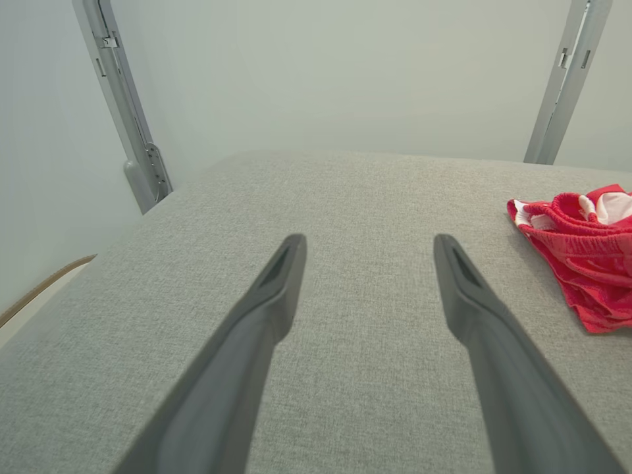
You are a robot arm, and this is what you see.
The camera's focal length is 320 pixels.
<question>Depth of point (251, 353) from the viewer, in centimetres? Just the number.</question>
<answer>7.2</answer>
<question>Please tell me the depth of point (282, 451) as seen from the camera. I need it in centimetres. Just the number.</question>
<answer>18.3</answer>
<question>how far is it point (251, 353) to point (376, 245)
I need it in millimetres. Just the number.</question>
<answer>237</answer>
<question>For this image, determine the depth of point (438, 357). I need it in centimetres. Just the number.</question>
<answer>20.8</answer>
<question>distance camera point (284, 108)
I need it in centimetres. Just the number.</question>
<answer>78.0</answer>
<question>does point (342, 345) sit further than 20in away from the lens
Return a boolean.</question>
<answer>False</answer>
